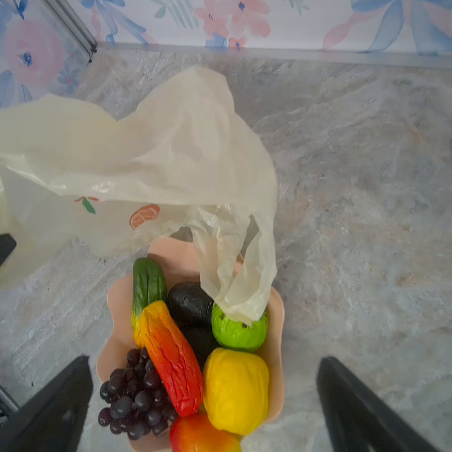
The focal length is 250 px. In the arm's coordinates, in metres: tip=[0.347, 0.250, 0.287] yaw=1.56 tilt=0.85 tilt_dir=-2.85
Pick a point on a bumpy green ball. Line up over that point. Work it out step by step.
Bumpy green ball: pixel (238, 332)
Going straight down, the gripper lands at: (271, 338)
Gap right in the image ≈ -0.030 m
Gap up in the image ≈ 0.006 m
Image right, in the arm's axes = (cos(yaw), sin(yaw)) = (cos(1.56), sin(1.56)) = (0.011, 1.000)
Image up, in the arm's axes = (-sin(yaw), cos(yaw)) = (-1.000, 0.011)
Move = gap right × image right + gap up × image up = -0.030 × (0.011, 1.000) + 0.006 × (-1.000, 0.011) = (-0.006, -0.030) m
Goal = tip + move = (0.347, 0.250) + (-0.006, -0.030) = (0.341, 0.220) m
Distance to move = √((-0.006)² + (-0.030)²) = 0.031 m
Lined up before the move (within 0.02 m)? 0.031 ≥ 0.02, so no
